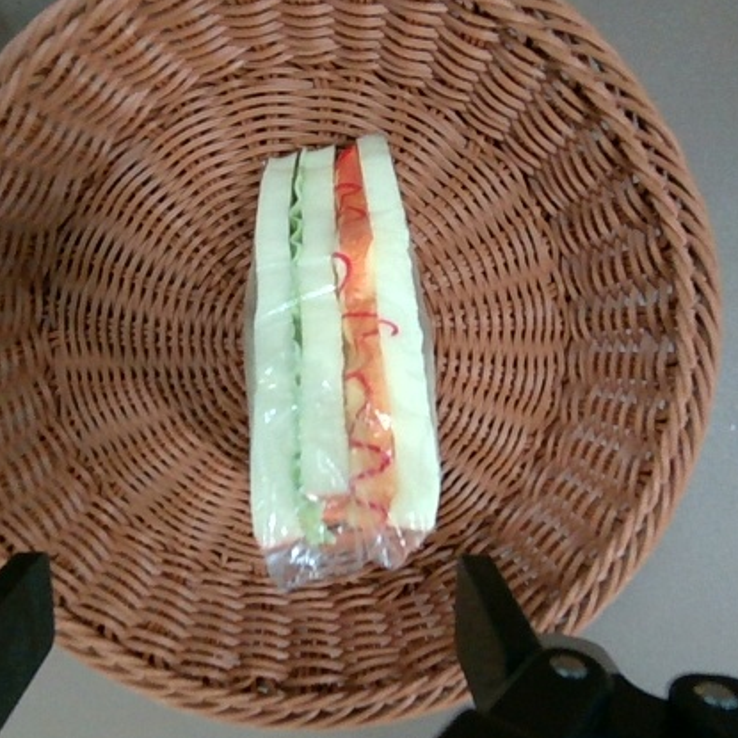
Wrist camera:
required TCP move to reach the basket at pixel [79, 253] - left: 82 millimeters, up: 70 millimeters, forward: 132 millimeters
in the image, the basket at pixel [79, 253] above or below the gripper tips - above
